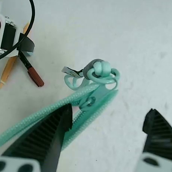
[request] Camera distance of the point at <88, 141>? Tell me briefly.
[reply] Looks like 30.3 centimetres.
[request] Tell me the distance from the camera to the point at <102, 165>. Tell me briefly.
[reply] 29.8 centimetres, roughly.
[request] Give me the range from the camera to the point at <65, 118>. Answer in a sentence.
[reply] That's 11.5 centimetres.
[request] What's the camera's distance to the point at <61, 18>? Answer in a sentence.
[reply] I'd say 33.6 centimetres.
